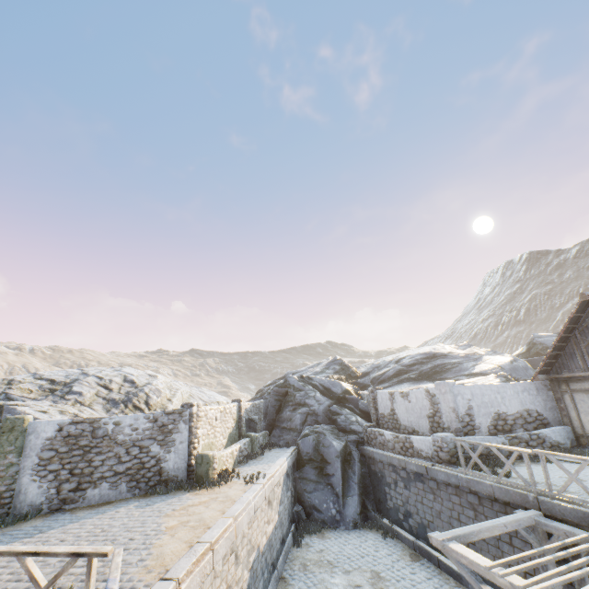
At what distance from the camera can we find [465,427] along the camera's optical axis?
12.6 meters

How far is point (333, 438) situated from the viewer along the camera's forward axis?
17703 mm

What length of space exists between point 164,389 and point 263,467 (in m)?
11.5

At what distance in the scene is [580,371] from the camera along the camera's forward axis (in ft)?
39.4

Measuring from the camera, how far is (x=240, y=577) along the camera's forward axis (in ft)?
26.4

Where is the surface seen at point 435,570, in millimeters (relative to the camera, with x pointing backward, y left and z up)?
(-10805, -5183, -10113)

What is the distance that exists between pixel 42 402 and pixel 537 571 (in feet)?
66.7

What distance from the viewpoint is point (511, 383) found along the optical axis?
1345 centimetres

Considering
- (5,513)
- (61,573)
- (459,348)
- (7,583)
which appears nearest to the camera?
(61,573)

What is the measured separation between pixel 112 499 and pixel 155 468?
157cm

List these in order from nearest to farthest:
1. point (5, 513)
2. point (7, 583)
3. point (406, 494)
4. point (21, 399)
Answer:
point (7, 583), point (5, 513), point (406, 494), point (21, 399)

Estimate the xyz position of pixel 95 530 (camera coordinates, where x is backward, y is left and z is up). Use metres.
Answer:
(-8.29, 5.61, -6.64)

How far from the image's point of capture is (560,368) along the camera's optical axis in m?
12.7

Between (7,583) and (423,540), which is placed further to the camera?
(423,540)

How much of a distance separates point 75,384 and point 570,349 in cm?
2628

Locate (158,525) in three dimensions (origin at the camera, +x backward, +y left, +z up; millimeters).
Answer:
(-8242, 3799, -6478)

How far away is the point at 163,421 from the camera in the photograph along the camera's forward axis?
12.4 metres

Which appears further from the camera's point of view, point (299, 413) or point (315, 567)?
point (299, 413)

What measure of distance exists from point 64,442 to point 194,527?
6.56 meters

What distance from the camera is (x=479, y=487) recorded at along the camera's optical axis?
9820mm

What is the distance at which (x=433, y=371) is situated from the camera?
26.7m

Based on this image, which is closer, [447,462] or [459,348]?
[447,462]

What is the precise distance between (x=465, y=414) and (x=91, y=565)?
44.0 feet
